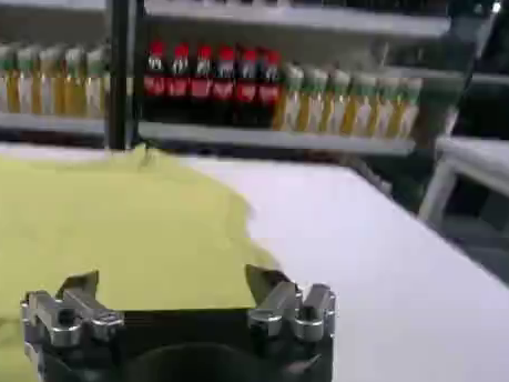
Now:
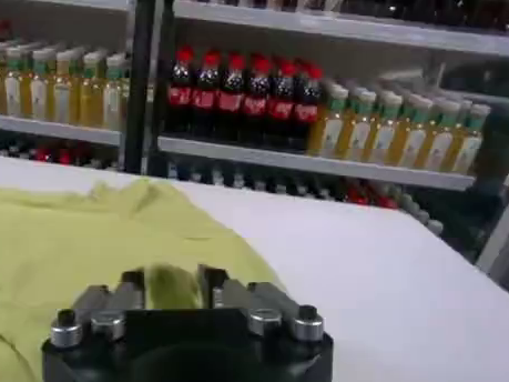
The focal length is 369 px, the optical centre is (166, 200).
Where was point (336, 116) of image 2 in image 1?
[294, 95]
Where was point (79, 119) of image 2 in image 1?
[64, 112]
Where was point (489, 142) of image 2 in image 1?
[424, 111]
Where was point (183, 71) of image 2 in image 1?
[157, 62]
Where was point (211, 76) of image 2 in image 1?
[182, 65]
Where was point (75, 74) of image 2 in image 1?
[58, 71]
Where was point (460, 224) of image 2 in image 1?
[404, 185]
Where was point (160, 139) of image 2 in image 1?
[140, 125]
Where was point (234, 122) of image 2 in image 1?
[205, 106]
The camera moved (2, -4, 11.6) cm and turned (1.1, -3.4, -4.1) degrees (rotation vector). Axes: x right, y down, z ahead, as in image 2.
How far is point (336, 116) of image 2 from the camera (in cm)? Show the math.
Same point in image 1: (294, 95)
Lens distortion: small
Corrected for the turn = (294, 95) rotated by (-1.1, 3.4, 4.1) degrees = (325, 111)
Parallax in x = 325 − 336 = -11 px
Pixels from centre = 325 − 166 = 159 px
Depth = (focal length × move right − pixels from centre × move ahead) ÷ parallax = (369 × 2 − 159 × 11.6) ÷ (-11) = (738 − 1844.4) ÷ (-11) = -1106.4 ÷ (-11) = 100.6 cm
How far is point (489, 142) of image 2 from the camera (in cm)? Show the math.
Same point in image 1: (424, 111)
Lens distortion: too large to triangulate
Estimated depth ≈ 97.8 cm
